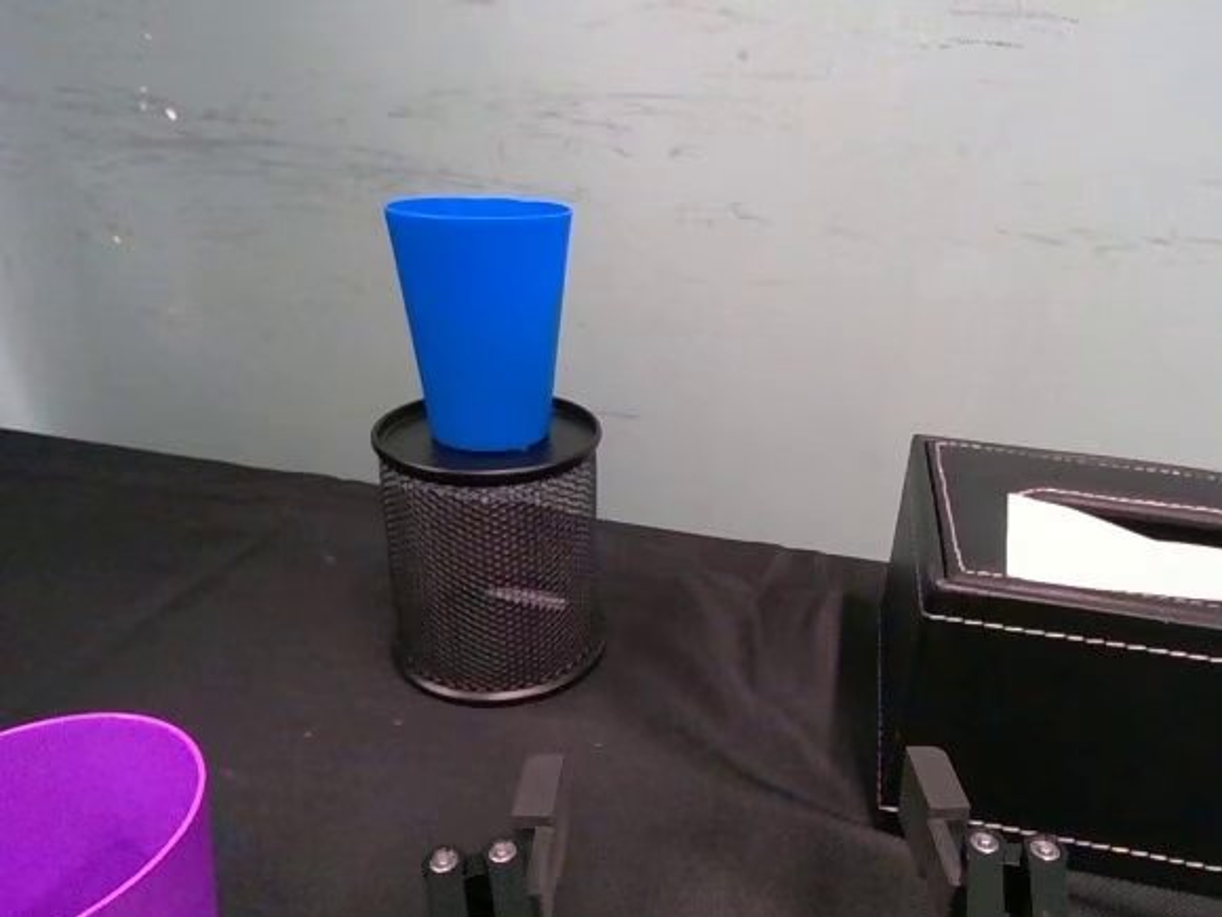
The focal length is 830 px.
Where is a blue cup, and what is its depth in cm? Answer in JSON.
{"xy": [479, 262], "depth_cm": 25.9}
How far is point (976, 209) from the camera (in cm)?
62.8
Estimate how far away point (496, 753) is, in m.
0.293
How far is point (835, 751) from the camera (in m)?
0.303
